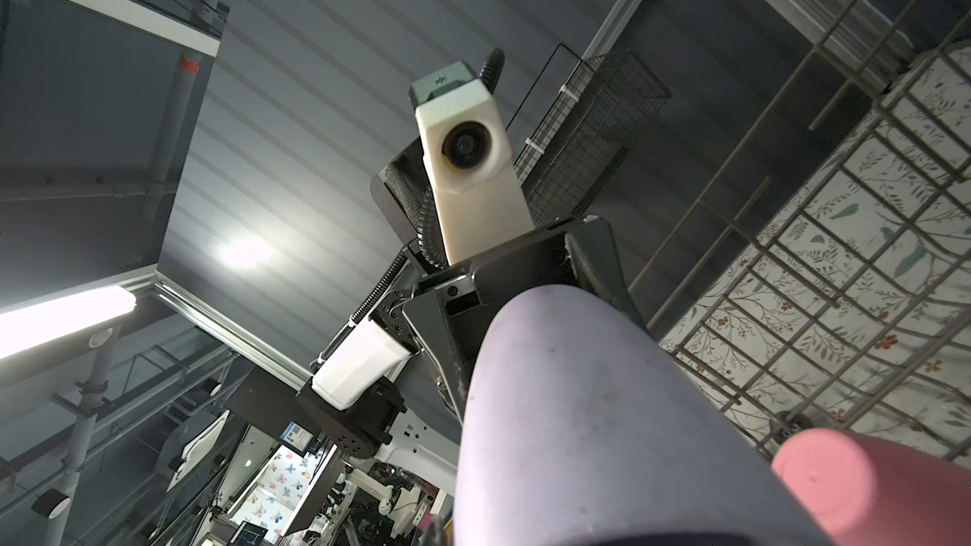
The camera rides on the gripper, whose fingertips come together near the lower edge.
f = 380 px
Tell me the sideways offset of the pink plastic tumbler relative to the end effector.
23.0 centimetres right.
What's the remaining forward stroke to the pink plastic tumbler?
Estimated 7.5 centimetres.
